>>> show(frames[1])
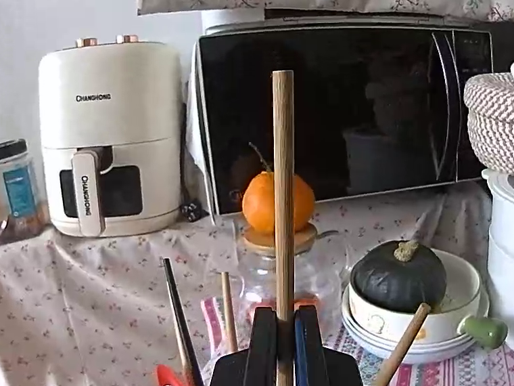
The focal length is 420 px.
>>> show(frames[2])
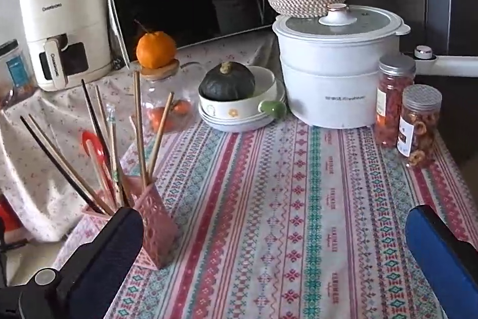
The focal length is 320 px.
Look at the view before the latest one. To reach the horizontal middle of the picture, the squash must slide left.
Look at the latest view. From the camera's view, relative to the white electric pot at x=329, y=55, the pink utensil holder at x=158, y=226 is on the left.
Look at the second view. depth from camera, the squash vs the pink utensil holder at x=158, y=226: farther
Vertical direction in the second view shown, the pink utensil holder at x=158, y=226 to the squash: up.
